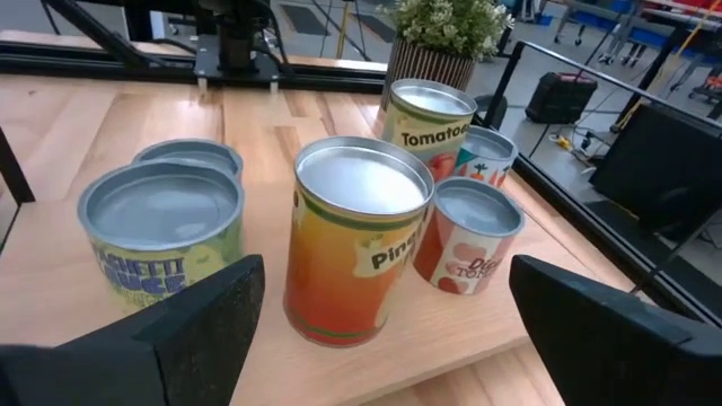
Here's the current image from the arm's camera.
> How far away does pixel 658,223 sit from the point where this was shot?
190 centimeters
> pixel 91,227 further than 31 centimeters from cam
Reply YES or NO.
NO
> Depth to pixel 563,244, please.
40 centimeters
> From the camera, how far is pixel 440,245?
24 centimeters
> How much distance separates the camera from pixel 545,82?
280 centimeters
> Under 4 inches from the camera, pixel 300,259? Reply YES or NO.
NO
